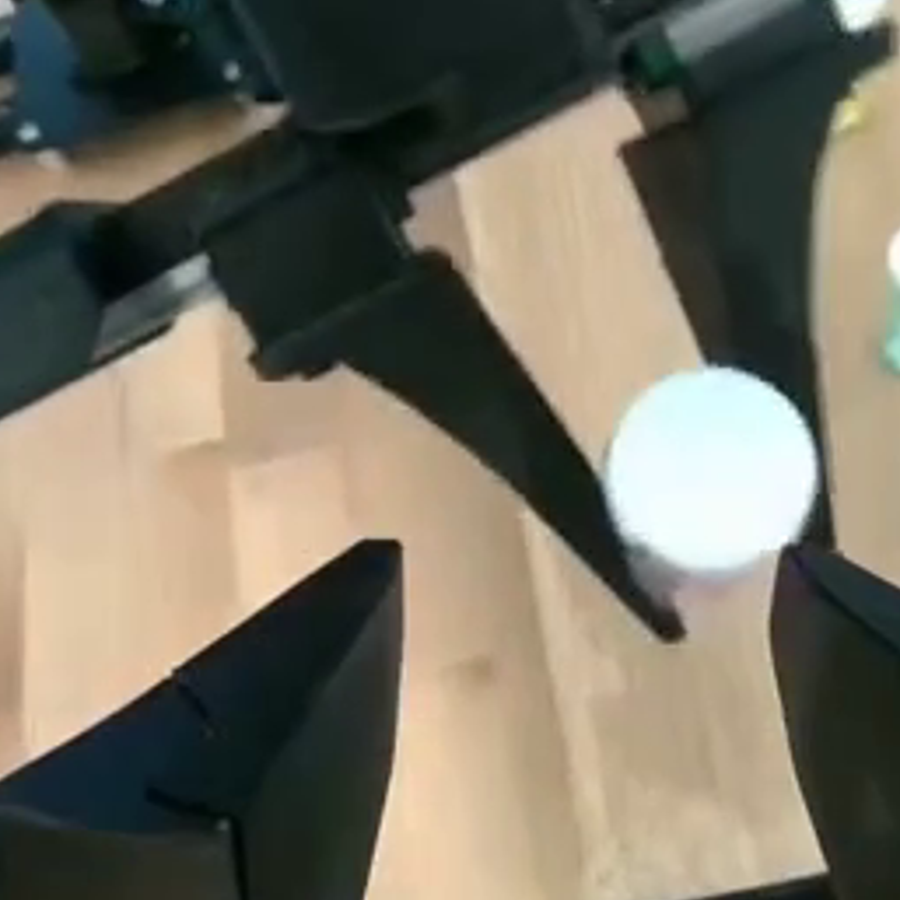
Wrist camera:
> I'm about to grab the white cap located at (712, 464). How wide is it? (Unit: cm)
Probably around 2.8 cm.
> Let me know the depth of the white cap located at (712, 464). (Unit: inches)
Around 5.8 in.
